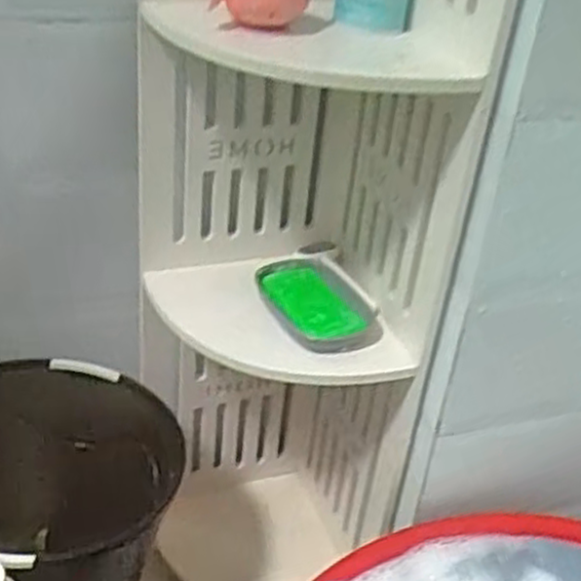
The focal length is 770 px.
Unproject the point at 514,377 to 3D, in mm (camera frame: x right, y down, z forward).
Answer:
(200, 78, 689)

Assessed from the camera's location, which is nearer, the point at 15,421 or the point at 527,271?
the point at 527,271

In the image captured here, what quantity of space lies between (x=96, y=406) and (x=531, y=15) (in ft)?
1.839

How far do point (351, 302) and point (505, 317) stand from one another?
13.8 cm

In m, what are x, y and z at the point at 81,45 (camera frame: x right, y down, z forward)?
(-0.184, -0.216, 0.676)

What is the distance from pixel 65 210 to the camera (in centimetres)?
79.8

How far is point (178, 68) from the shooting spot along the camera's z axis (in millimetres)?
612

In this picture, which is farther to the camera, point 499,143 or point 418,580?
point 418,580

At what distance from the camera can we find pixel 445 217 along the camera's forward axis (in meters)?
0.610

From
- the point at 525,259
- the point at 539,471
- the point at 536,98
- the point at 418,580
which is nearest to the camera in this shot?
the point at 536,98

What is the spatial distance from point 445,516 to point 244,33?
0.480 meters

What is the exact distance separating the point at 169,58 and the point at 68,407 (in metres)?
0.386

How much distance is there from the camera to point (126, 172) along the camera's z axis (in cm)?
77.9

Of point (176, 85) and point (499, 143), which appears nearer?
point (499, 143)

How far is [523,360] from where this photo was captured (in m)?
0.677

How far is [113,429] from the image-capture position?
0.818 m

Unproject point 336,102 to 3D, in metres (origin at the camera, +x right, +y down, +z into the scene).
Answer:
(0.041, -0.168, 0.685)

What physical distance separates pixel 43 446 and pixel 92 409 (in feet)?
0.212

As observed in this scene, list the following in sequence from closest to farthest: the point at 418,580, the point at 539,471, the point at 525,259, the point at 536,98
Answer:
1. the point at 536,98
2. the point at 525,259
3. the point at 418,580
4. the point at 539,471

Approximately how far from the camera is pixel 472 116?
0.549 meters

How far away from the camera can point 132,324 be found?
2.589 ft

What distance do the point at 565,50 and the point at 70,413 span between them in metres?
0.584

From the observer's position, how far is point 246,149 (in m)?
0.719
